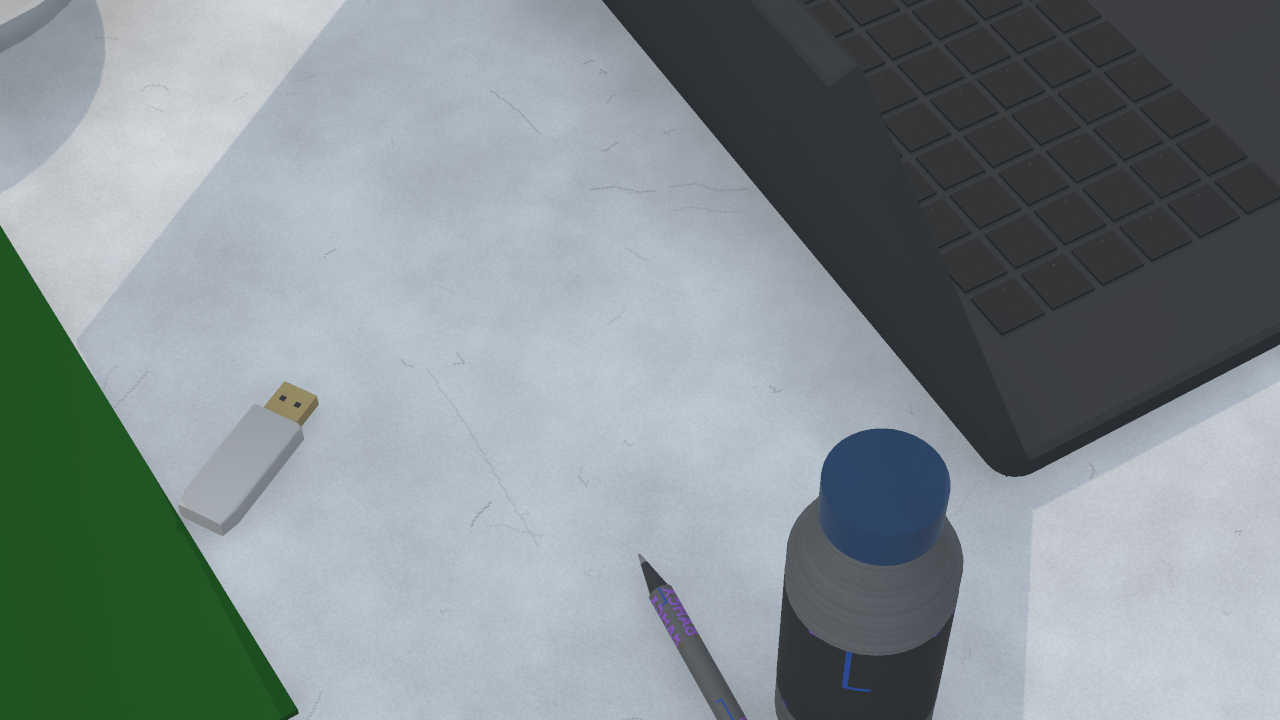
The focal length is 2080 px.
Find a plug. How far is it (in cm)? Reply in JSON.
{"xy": [247, 460], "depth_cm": 60.9}
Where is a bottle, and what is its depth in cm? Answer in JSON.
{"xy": [869, 585], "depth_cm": 48.9}
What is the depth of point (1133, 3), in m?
0.72
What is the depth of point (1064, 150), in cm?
67.3
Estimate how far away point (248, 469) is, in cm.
60.7
